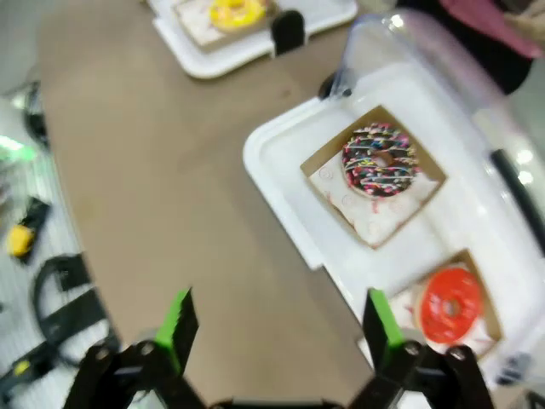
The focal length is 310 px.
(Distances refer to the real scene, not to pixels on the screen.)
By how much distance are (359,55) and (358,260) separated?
235 mm

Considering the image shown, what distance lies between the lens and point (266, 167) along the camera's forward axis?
1.212ft

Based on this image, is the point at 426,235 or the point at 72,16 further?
the point at 72,16

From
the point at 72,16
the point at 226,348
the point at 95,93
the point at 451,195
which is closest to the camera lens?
the point at 226,348

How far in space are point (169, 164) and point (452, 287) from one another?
1.262 feet

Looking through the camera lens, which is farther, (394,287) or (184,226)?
(184,226)

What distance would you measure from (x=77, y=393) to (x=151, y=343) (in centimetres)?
3.4

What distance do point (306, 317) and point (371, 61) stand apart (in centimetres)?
31.5

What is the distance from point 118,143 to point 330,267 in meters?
0.34

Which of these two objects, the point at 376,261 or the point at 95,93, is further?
the point at 95,93

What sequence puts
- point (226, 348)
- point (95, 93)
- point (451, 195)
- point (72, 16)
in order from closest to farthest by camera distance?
point (226, 348)
point (451, 195)
point (95, 93)
point (72, 16)

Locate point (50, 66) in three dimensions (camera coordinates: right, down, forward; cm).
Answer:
(-44.1, -28.8, 44.9)

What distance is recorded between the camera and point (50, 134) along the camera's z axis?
1.346 feet

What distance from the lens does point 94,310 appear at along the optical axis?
0.47m

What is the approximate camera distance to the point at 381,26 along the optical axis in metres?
0.22

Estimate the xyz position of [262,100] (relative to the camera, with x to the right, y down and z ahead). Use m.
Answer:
(-0.014, -0.152, 0.407)

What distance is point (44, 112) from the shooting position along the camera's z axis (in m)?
0.42

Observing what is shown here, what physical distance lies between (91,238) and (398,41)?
0.42 meters

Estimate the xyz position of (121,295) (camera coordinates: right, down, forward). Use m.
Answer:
(-0.194, 0.107, 0.352)

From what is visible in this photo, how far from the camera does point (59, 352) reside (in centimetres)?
45.1

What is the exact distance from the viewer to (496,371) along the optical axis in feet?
0.95

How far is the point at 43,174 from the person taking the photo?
0.55 metres

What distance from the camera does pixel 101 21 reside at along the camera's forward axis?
1.530 feet
